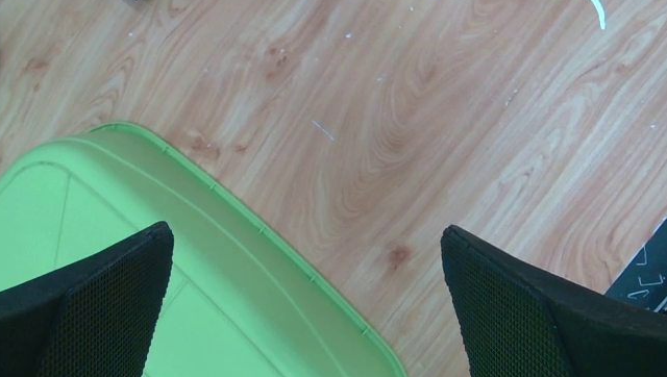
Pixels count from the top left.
(1) I need to know if the spot at pixel (98,14) is closer than 0.7 m to the camera. (yes/no)
Solution: Yes
(2) Distance from camera to the spot at pixel (487,334): does it exceed 0.2 m? (yes/no)
Solution: No
(3) How distant is the spot at pixel (487,334) from the spot at pixel (152,270), in metres?
Solution: As the crow flies, the spot at pixel (152,270) to the spot at pixel (487,334) is 0.09 m.
(4) Which one is more distant from the lens: the spot at pixel (204,359) or the spot at pixel (350,208)?
Solution: Checking the spot at pixel (204,359) against the spot at pixel (350,208), the farther from the camera turns out to be the spot at pixel (350,208).
(5) is the spot at pixel (171,303) closer than 0.2 m to the camera
(yes/no)
Solution: No
(6) Depth of the spot at pixel (152,270) from the viewer, in metres?
Solution: From the lens, the spot at pixel (152,270) is about 0.13 m away.
